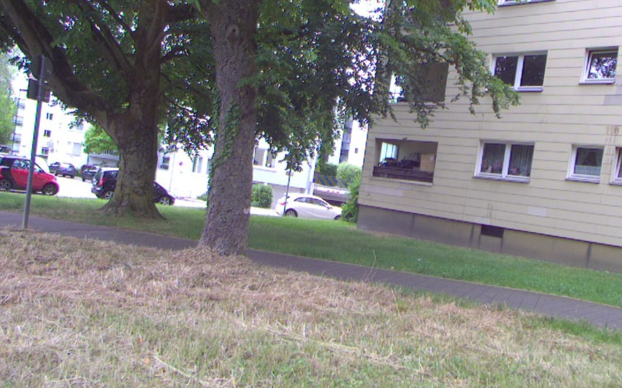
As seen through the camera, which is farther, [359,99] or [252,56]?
[359,99]

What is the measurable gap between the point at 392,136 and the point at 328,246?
313 inches

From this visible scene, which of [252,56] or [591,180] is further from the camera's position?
[591,180]

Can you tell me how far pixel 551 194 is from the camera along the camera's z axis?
671 inches

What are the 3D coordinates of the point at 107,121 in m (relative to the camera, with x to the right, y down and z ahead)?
(-5.03, -1.71, 15.90)

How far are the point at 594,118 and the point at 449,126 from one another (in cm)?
484

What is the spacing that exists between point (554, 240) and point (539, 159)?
2345 mm

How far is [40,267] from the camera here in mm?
7208

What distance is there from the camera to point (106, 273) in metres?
7.03

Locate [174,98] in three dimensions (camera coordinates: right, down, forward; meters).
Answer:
(-4.78, -3.26, 22.54)

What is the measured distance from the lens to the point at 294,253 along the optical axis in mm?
12421

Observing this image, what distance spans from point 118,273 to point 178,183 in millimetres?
45418

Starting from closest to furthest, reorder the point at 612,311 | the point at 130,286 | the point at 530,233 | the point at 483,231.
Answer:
the point at 130,286
the point at 612,311
the point at 530,233
the point at 483,231

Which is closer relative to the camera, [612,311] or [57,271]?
[57,271]

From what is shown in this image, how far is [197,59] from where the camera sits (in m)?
16.3

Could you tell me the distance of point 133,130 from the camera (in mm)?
16011

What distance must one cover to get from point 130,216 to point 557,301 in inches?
405

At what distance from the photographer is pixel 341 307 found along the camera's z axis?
20.1ft

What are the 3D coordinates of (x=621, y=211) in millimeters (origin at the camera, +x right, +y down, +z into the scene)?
(8239, 429, 15539)

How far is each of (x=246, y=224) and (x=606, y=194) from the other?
1174 centimetres

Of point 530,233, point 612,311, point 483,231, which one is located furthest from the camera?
point 483,231

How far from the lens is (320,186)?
49118 millimetres

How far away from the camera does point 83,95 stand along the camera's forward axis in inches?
611
